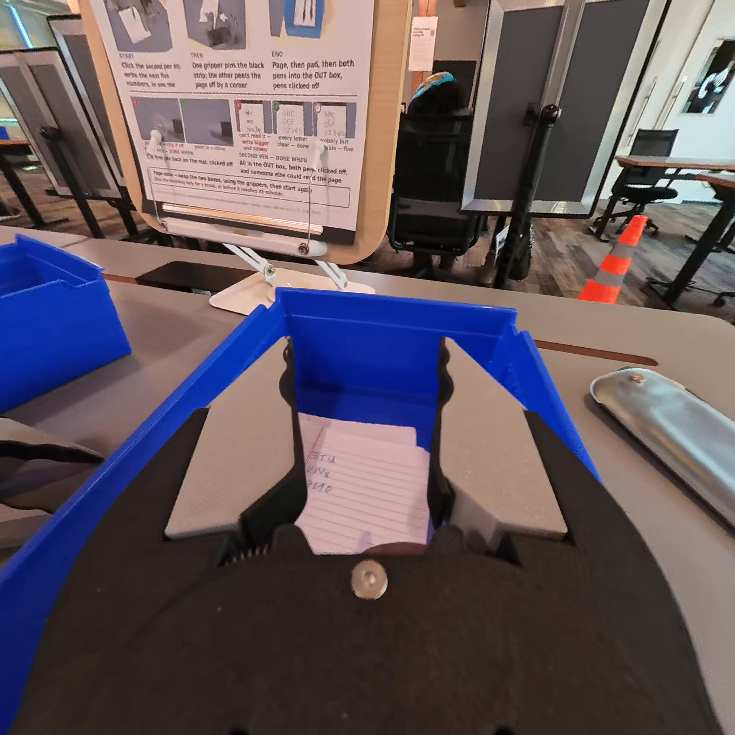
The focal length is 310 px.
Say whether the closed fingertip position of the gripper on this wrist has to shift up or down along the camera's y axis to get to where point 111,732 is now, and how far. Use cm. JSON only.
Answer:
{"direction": "down", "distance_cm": 5.7}

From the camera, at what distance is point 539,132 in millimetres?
523

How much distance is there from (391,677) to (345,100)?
345mm

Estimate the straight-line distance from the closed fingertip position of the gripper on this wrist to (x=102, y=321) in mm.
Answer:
334

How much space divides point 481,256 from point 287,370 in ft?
10.602

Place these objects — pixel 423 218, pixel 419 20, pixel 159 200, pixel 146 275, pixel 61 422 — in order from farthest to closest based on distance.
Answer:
pixel 419 20
pixel 423 218
pixel 146 275
pixel 159 200
pixel 61 422

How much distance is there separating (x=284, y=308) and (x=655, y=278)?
3.497 metres

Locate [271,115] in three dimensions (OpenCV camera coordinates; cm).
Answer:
(-9.0, -23.4, 28.7)

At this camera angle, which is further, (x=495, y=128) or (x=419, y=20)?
(x=419, y=20)

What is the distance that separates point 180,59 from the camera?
29.3 centimetres

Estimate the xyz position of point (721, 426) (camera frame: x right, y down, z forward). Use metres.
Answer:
(0.323, 0.054, 0.282)

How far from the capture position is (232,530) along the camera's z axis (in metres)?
0.061

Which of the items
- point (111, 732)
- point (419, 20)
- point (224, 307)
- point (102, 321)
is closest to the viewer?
point (111, 732)

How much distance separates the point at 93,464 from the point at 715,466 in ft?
1.649

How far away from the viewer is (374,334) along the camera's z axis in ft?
0.940

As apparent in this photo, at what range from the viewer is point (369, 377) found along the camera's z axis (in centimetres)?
31.6

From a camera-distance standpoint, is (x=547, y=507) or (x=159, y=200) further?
(x=159, y=200)

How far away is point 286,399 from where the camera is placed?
0.102 m

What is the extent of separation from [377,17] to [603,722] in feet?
1.186

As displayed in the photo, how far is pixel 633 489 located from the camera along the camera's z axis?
243 mm

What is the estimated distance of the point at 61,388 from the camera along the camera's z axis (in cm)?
31.9

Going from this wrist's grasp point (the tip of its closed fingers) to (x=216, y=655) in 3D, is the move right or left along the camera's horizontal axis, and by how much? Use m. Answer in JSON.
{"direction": "left", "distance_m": 0.020}

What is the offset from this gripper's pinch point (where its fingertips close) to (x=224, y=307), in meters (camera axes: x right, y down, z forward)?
(-0.212, -0.073, 0.304)

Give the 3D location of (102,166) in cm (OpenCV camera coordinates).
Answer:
(-73.2, -55.5, 85.1)

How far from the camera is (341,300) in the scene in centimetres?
27.3

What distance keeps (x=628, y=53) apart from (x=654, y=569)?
74.9cm

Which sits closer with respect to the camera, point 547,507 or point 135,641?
point 135,641
